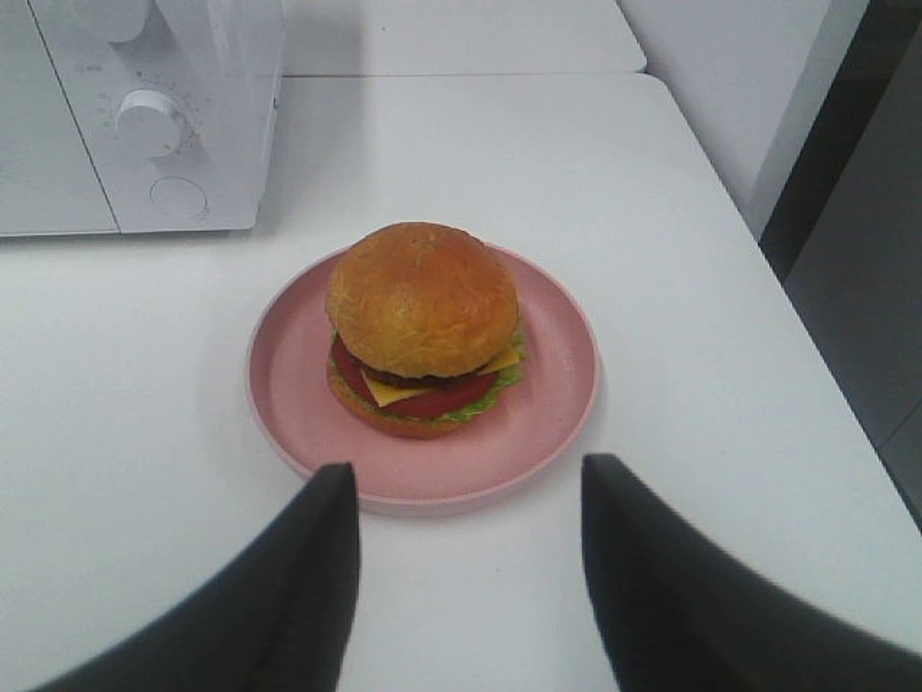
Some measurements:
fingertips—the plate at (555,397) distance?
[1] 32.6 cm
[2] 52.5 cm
1

